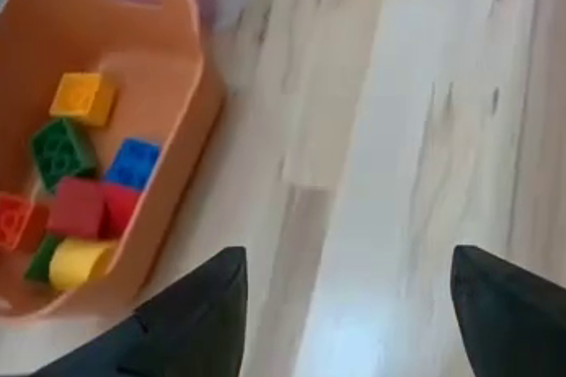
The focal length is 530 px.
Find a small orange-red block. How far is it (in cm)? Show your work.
Position in the image: (13, 224)
Edges: (4, 248), (26, 199)
Size in the image = √((26 - 4)² + (248 - 199)²) = 54 px
Actual size ≈ 3.4 cm
Depth = focal length · actual size / size in the image = 530 · 3.4 / 54 = 33.4 cm
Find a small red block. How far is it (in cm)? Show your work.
Position in the image: (79, 206)
Edges: (73, 236), (83, 180)
Size in the image = √((83 - 73)² + (236 - 180)²) = 57 px
Actual size ≈ 3.6 cm
Depth = focal length · actual size / size in the image = 530 · 3.6 / 57 = 33.5 cm
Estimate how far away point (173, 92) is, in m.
0.369
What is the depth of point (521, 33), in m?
0.321
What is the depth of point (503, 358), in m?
0.085
